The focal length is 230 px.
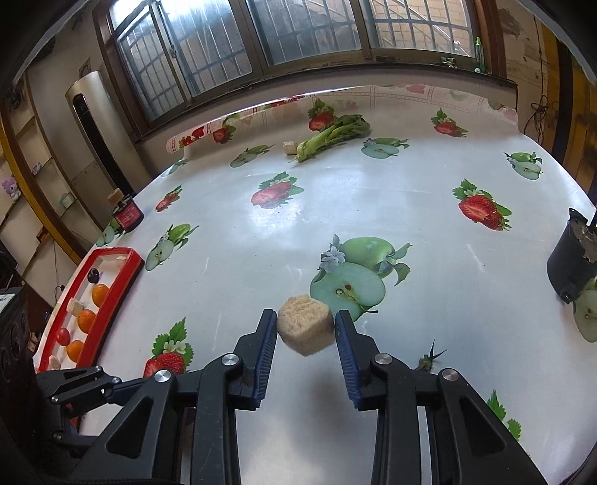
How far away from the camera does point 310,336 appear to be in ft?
0.376

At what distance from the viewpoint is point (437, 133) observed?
0.336 m

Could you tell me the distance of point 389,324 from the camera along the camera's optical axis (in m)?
0.153

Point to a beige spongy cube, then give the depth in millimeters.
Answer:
(305,324), 114 millimeters

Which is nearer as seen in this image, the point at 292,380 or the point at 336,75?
the point at 292,380

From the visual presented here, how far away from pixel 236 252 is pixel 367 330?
0.159 meters

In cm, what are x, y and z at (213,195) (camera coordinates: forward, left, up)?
(35.2, 15.1, 10.3)

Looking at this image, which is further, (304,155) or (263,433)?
(304,155)

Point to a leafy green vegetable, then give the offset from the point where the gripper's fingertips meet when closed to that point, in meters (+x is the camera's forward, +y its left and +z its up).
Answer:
(331,136), offset (0.224, -0.046, 0.243)

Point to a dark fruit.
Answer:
[93, 276]

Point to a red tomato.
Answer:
(63,335)

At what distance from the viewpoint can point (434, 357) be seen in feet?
0.415

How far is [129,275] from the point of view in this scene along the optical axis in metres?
0.249

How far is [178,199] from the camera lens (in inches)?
15.38

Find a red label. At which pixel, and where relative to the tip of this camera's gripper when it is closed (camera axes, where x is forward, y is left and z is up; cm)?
(128, 216), offset (23.1, 35.9, 11.8)

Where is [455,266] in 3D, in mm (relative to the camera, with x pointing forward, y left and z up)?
(167, -129, -8)

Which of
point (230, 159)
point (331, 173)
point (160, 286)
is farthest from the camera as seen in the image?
point (230, 159)

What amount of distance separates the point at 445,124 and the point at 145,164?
2364mm

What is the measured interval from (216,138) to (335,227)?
0.483 meters

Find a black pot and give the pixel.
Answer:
(571, 261)

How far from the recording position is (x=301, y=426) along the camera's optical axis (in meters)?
0.119

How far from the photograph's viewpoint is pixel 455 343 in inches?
5.05

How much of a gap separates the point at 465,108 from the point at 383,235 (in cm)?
41.1
